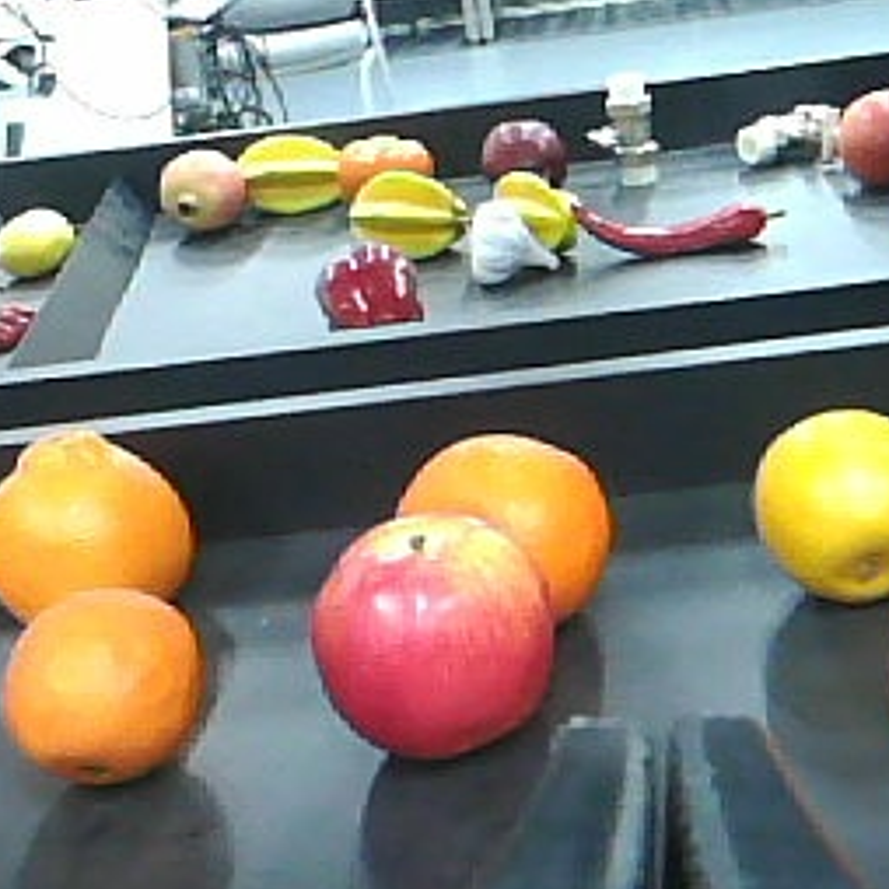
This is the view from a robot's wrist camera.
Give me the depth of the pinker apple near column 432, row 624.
65.0 centimeters.
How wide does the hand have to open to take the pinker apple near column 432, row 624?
9.1 centimeters.
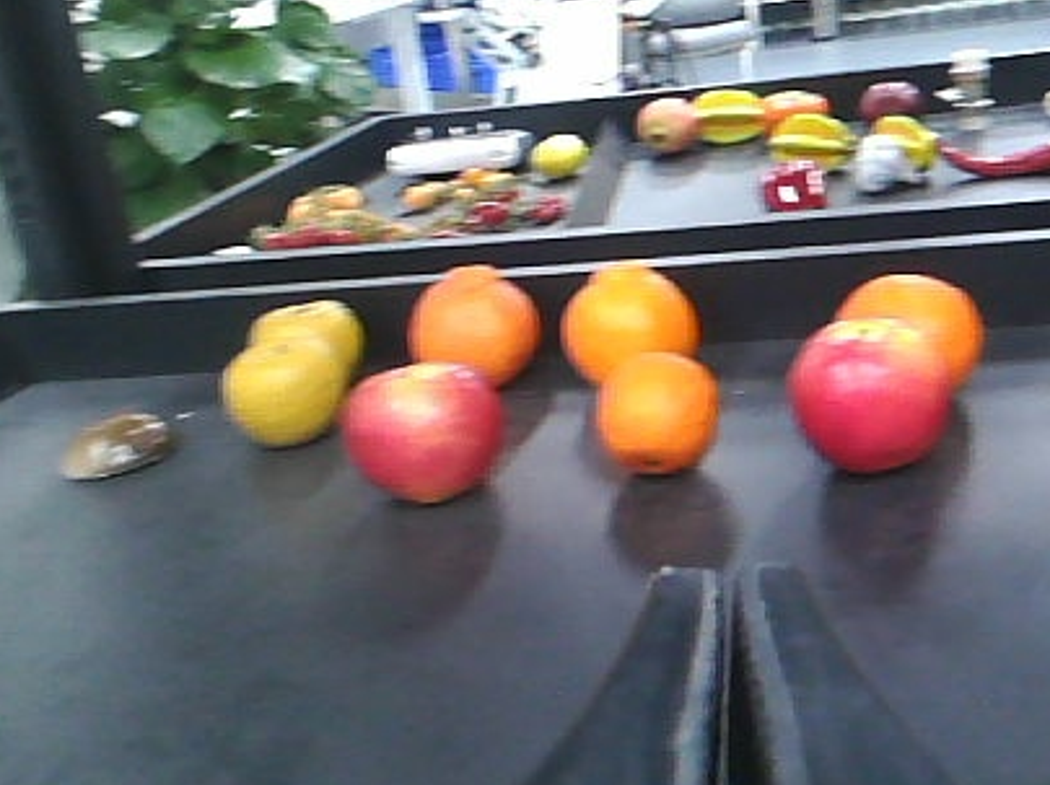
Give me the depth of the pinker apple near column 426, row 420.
78.8 centimeters.
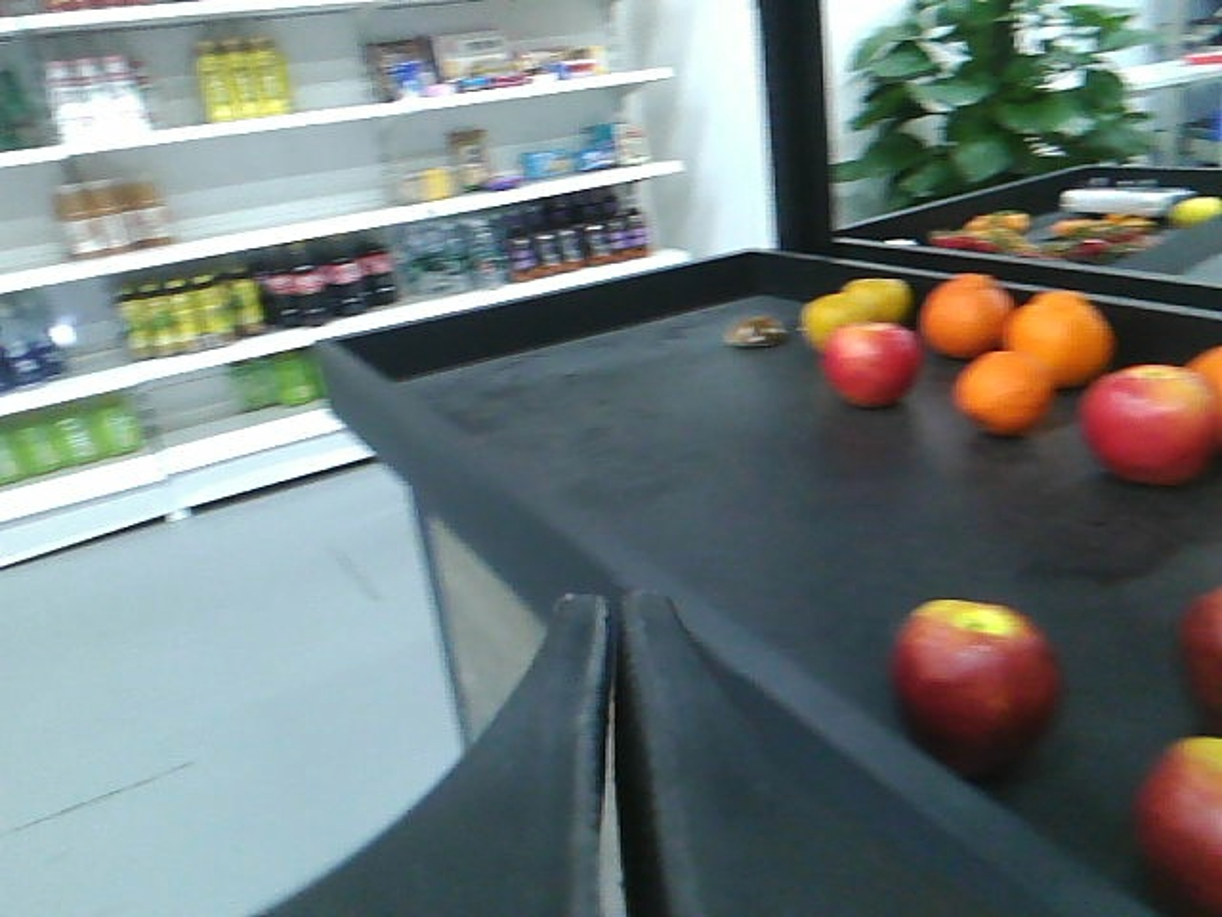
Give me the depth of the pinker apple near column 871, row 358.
96.3 centimeters.
